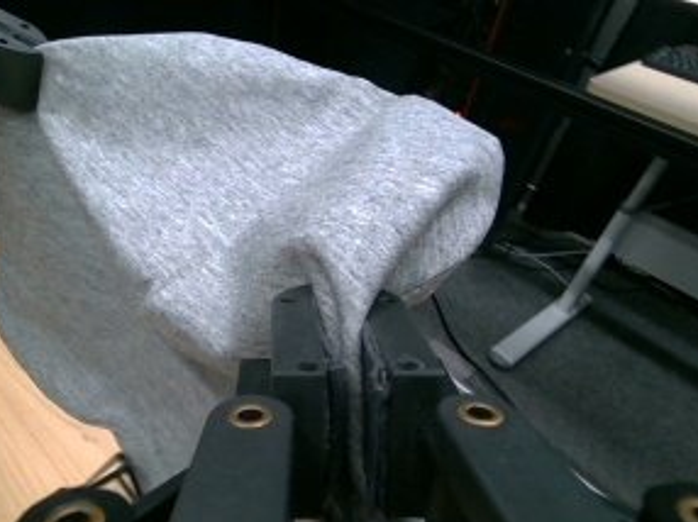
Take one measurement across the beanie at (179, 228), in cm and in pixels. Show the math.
Actual size ~ 15.9 cm
Edges: (35, 379), (331, 71)
Size in pixels = sqrt((331 - 35)**2 + (379 - 71)**2) = 427 px
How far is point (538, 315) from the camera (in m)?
1.557
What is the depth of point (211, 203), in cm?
16.8
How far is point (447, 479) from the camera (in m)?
0.068
